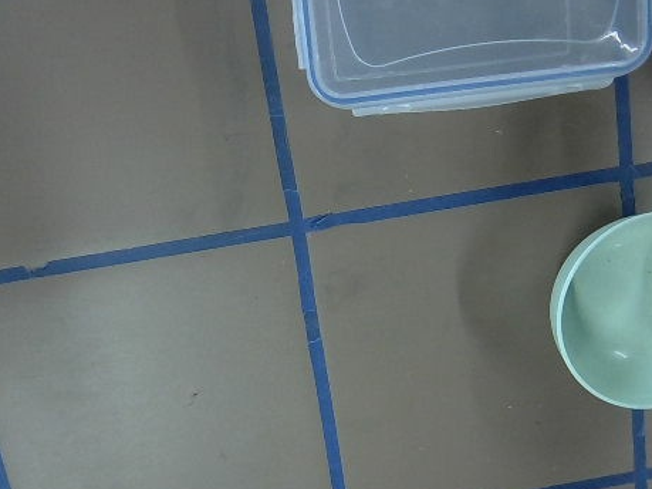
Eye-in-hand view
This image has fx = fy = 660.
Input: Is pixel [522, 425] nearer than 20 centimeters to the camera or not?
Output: Nope
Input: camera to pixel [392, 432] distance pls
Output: 49.1 centimeters
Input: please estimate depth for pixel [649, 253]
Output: 47.5 centimeters
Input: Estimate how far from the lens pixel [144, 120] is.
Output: 44.4 centimeters
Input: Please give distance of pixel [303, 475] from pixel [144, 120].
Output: 28.2 centimeters
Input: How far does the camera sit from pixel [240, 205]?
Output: 45.7 centimeters
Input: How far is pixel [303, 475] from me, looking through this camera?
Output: 49.1 centimeters
